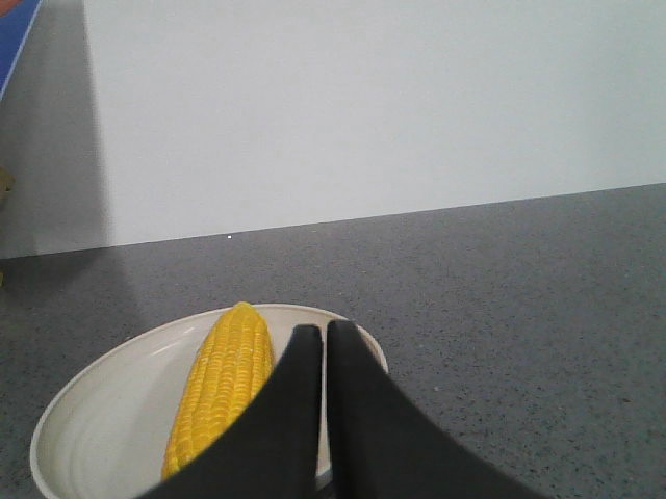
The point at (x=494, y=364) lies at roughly 0.324 m from the camera.
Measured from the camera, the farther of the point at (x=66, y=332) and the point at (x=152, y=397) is the point at (x=66, y=332).
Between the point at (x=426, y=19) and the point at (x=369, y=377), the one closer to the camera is the point at (x=369, y=377).
